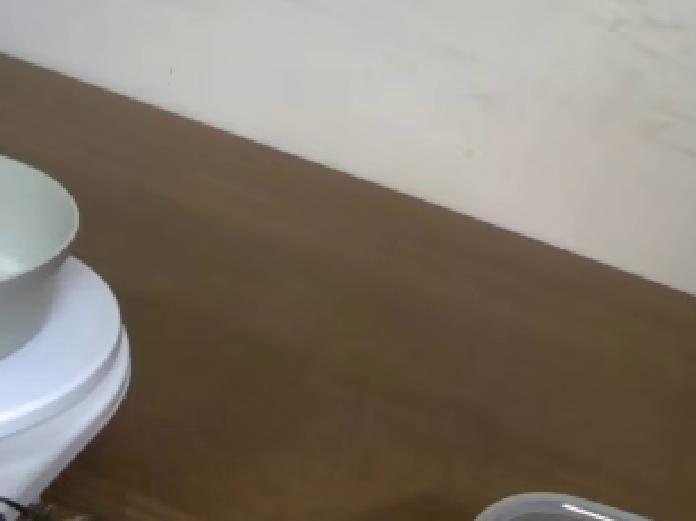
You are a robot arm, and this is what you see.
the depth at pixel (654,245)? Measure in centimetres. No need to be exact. Somewhere near 59 cm.
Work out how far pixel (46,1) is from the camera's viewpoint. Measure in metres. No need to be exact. Looks like 0.68 m.
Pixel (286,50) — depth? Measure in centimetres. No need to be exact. Looks like 63 cm.
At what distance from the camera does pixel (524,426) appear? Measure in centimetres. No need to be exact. Roughly 39 cm.
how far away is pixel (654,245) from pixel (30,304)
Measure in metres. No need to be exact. Straight line: 0.48 m.
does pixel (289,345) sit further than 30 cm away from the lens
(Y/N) Y.
